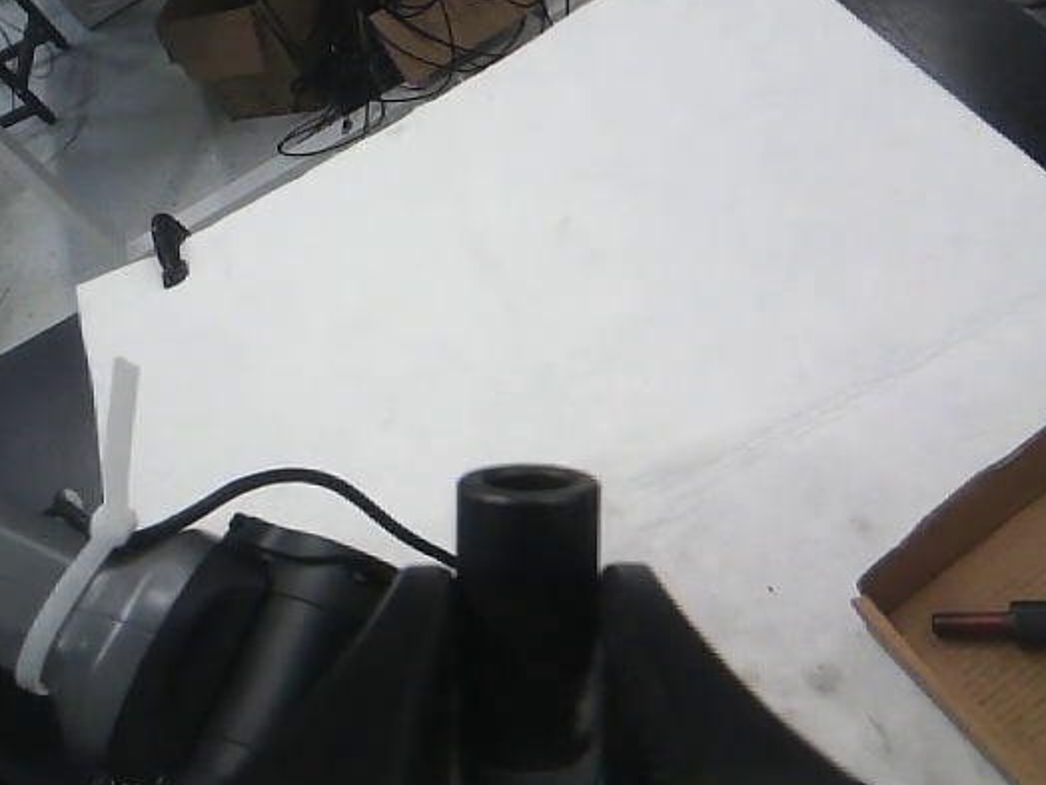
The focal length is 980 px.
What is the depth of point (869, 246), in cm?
55.3
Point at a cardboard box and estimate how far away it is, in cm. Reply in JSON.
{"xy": [236, 22], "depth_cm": 193.4}
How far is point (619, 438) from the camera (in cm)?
54.0
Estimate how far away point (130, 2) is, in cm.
273.6
